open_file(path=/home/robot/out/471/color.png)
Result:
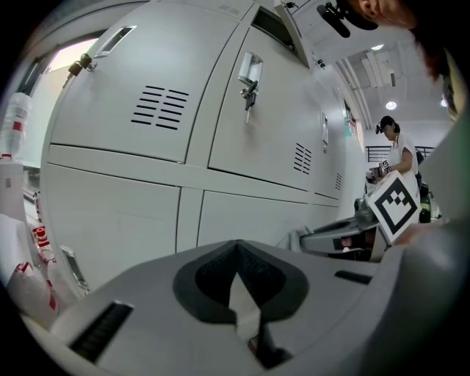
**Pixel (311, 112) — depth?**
24.1 centimeters, roughly.

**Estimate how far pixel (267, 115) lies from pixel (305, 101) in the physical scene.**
About 17.1 centimeters.

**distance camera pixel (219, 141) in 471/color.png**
15.1 centimeters or so.

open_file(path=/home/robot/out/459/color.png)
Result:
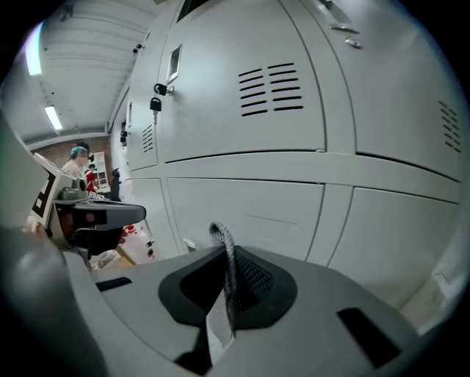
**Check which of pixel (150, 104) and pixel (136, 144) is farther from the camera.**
Pixel (136, 144) is the farther one.

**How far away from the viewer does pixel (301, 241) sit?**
It's 11.2 centimeters away.

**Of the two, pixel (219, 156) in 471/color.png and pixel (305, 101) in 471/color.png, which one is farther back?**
Pixel (305, 101) in 471/color.png is deeper.

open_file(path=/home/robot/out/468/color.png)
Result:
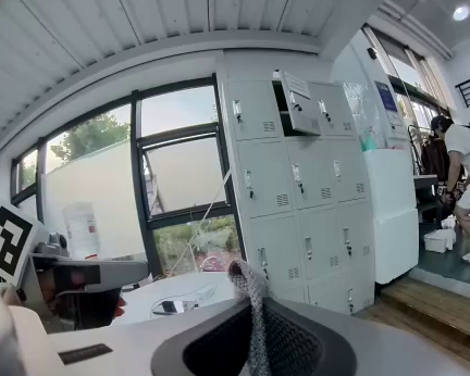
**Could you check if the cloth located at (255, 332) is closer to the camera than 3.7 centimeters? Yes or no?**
No.

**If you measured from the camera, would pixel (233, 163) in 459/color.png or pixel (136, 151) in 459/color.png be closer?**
That would be pixel (233, 163) in 459/color.png.

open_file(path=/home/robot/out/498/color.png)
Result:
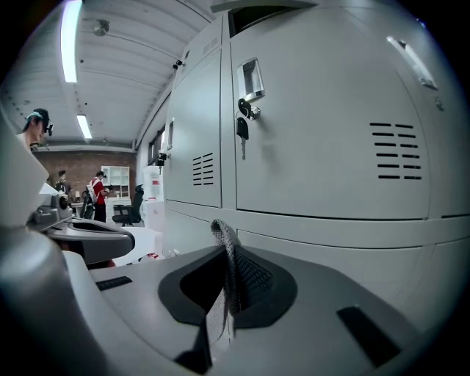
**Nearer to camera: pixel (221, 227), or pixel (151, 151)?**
The nearer one is pixel (221, 227).

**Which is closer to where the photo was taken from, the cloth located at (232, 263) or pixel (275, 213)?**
I'd say the cloth located at (232, 263).

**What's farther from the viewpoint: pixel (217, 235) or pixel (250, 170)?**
Pixel (250, 170) is further away.

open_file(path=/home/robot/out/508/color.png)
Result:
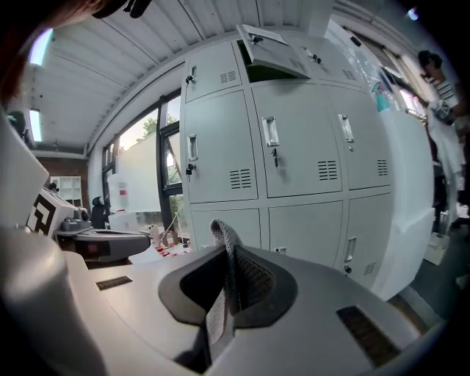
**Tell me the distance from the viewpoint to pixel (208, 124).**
Depth: 38.6 centimeters.

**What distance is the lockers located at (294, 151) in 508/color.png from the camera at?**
Depth: 32.3 centimeters.

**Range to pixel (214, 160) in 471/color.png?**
It's roughly 15.1 centimeters from the lens.

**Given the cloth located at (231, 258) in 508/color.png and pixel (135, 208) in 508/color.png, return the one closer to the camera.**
The cloth located at (231, 258) in 508/color.png is the nearer one.

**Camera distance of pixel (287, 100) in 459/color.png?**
I'd say 8.7 centimeters.

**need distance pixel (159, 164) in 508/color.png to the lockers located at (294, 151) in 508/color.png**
About 152.9 centimeters apart.

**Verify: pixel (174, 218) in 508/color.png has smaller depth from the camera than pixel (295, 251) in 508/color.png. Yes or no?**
No.

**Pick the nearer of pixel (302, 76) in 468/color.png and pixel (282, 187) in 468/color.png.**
Should be pixel (282, 187) in 468/color.png.

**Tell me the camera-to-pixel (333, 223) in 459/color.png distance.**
Maybe 9.2 centimeters.

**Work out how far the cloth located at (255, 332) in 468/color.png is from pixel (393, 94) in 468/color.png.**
approx 315.8 centimeters

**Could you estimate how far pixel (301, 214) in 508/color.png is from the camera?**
Somewhere near 32.4 centimeters.

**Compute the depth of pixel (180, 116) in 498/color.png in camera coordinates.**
About 28.0 centimeters from the camera.

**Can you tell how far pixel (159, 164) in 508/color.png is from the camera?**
Roughly 126.9 centimeters from the viewpoint.

